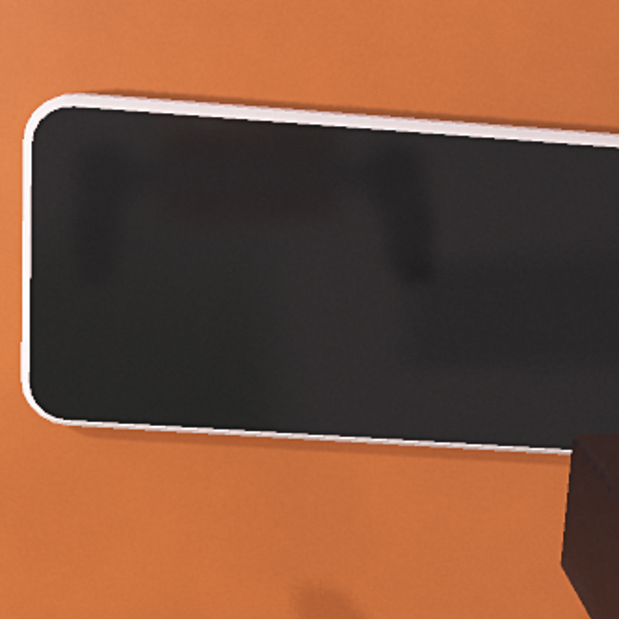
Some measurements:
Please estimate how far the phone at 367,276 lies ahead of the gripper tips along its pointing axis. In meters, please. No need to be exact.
0.07 meters
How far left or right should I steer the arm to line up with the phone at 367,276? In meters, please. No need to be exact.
right by 0.02 meters
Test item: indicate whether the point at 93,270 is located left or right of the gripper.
left
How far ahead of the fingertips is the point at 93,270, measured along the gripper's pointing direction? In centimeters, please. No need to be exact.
7 centimeters
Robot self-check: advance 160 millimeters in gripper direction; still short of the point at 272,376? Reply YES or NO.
NO
